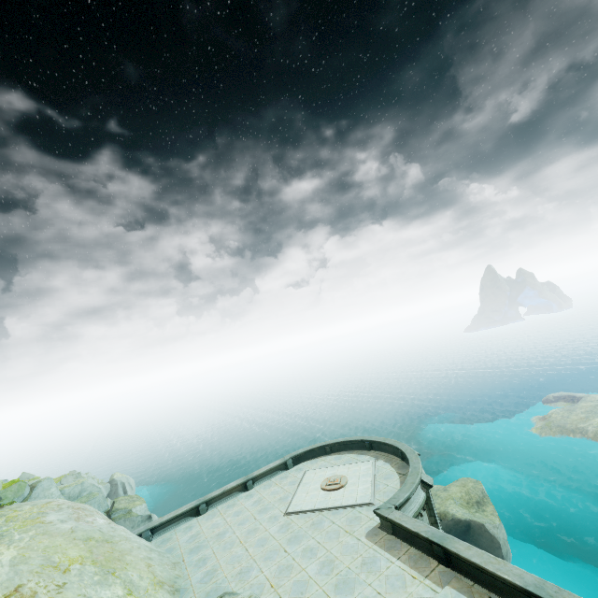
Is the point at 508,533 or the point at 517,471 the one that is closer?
the point at 508,533

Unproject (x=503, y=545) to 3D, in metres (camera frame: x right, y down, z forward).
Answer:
(15.93, 19.21, 23.33)

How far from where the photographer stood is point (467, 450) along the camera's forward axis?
47.0 metres

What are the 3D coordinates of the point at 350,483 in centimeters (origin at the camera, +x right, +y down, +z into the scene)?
(354, 1261, 2044)

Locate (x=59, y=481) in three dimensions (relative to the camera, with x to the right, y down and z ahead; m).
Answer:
(-44.94, 34.25, 56.06)

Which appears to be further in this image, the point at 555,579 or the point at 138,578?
the point at 555,579

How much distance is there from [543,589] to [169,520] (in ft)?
69.2

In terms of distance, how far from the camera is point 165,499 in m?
62.9

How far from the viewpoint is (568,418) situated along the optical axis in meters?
41.2

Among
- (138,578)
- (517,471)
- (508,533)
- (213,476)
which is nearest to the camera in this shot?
(138,578)

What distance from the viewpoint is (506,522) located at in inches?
1224

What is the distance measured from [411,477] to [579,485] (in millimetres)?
30462

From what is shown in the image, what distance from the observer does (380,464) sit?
22.1 m

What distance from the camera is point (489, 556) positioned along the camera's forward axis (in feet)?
36.6

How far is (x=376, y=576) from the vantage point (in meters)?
12.6

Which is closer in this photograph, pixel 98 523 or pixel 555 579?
pixel 98 523

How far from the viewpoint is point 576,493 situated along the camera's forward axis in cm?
3119

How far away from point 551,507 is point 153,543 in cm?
3763

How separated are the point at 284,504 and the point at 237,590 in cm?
667

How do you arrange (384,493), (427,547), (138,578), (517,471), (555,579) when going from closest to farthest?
(427,547), (138,578), (384,493), (555,579), (517,471)

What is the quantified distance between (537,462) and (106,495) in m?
70.2

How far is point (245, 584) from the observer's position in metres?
14.1

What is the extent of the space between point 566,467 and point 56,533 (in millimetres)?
49432
